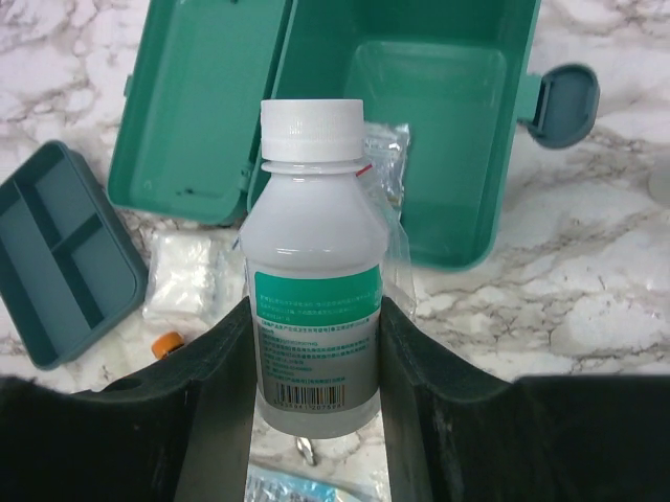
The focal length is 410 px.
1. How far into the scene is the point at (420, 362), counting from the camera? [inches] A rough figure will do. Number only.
3
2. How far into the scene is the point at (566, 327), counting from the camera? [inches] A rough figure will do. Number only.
13
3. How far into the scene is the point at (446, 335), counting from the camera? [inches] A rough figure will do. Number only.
14
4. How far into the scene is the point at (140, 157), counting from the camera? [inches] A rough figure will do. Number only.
15
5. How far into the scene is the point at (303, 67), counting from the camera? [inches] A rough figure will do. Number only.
12
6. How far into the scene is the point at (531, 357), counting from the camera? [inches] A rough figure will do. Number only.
13
